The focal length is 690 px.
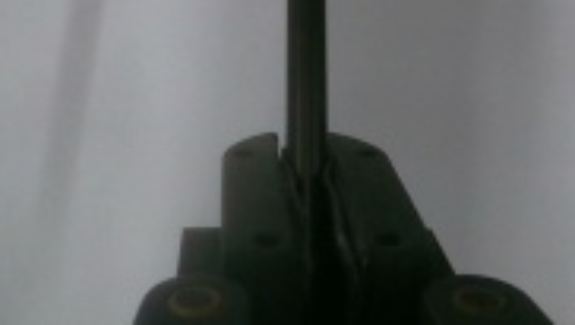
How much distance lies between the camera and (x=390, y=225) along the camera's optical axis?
0.084 meters

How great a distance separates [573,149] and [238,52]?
8.7cm

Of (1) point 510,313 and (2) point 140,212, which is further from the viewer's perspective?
(2) point 140,212

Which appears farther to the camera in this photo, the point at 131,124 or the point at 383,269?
the point at 131,124

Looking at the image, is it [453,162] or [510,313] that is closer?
[510,313]

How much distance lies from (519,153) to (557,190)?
1.3 centimetres

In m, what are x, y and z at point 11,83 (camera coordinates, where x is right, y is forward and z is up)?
(-0.061, 0.147, 0.017)

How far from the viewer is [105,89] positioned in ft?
0.497

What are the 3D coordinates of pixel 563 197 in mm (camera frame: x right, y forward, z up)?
(68, 174, -8)

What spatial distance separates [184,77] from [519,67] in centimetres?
8.4

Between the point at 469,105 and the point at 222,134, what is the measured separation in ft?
0.202

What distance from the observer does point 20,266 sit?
0.143 meters

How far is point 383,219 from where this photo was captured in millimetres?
85

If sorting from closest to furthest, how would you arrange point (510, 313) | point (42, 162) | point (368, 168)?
1. point (510, 313)
2. point (368, 168)
3. point (42, 162)

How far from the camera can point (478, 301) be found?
74 mm

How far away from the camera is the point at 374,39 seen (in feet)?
0.551

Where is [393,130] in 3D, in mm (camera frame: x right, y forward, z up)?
(25, 166, 8)

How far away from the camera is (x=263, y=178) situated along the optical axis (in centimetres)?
9.6

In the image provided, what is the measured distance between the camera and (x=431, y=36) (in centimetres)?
17.1

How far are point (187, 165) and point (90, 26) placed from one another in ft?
0.127

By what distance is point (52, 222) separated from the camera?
0.477 ft

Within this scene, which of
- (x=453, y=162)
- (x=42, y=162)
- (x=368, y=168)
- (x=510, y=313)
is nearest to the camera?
(x=510, y=313)
